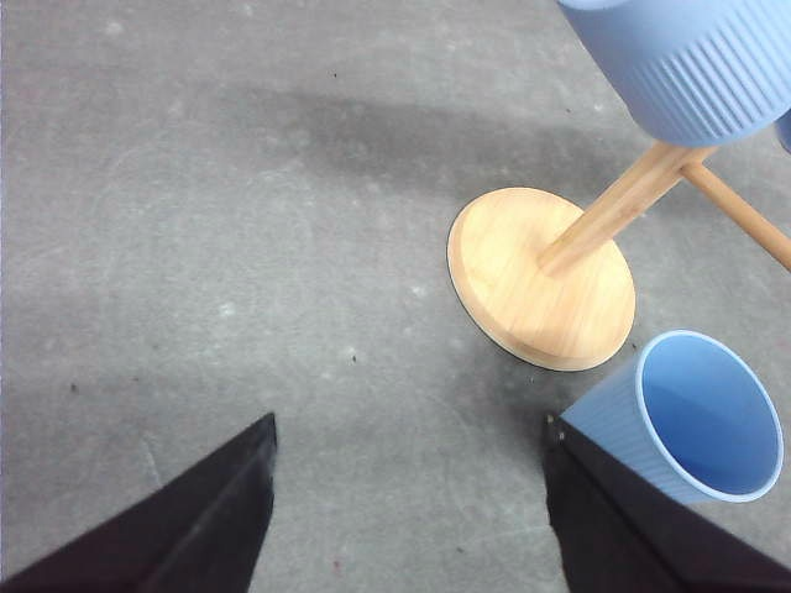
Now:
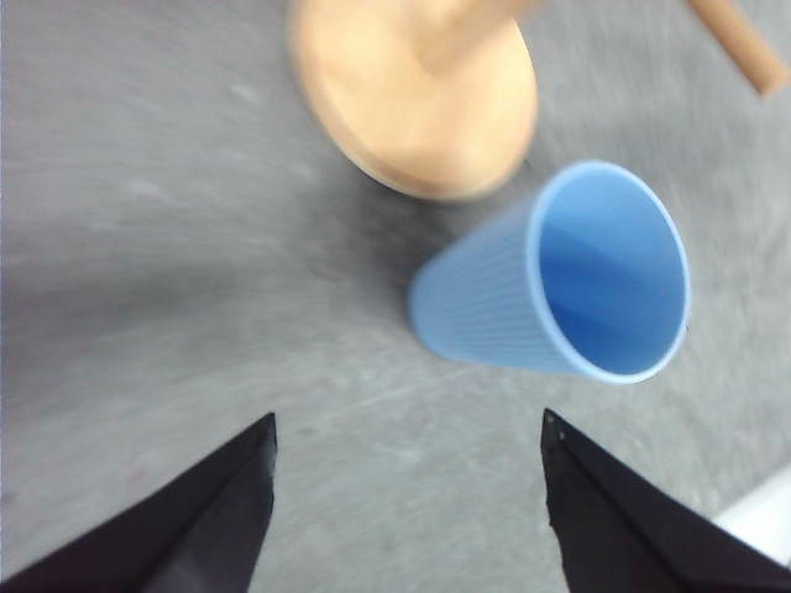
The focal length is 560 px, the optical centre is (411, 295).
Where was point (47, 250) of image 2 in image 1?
[291, 390]
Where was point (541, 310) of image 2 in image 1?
[653, 432]
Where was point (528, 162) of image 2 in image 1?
[635, 345]
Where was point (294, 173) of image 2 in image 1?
[451, 345]
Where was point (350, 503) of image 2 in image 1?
out of view
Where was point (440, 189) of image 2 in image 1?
[562, 362]
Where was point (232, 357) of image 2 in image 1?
[405, 480]
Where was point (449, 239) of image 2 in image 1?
[571, 401]
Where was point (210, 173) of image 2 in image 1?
[394, 344]
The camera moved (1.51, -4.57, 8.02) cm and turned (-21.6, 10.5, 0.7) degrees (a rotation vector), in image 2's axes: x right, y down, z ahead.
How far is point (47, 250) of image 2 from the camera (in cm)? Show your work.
Same point in image 1: (291, 390)
Lens distortion: small
Without the rotation = (291, 390) rotated by (21.6, -10.5, -0.7) degrees = (175, 177)
Disparity in x = 175 - 47 = 128 px
Pixels from centre = 175 - 411 = -236 px
Depth = (focal length * move right - pixels from centre * move ahead) / disparity = (560 * 1.51 - (-236) * 8.02) / 128 = (845.6 - (-1892.72)) / 128 = 2738.32 / 128 = 21.4 cm
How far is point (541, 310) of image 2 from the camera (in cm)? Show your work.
Same point in image 1: (653, 432)
Lens distortion: small
Without the rotation = (653, 432) rotated by (21.6, -10.5, -0.7) degrees = (535, 213)
Disparity in y = 213 - 310 = -97 px
Pixels from centre = 213 - 295 = -82 px
Depth = (focal length * move down - pixels from centre * move ahead) / disparity = (560 * (-4.57) - (-82) * 8.02) / (-97) = (-2559.2 - (-657.64)) / (-97) = -1901.56 / (-97) = 19.6 cm
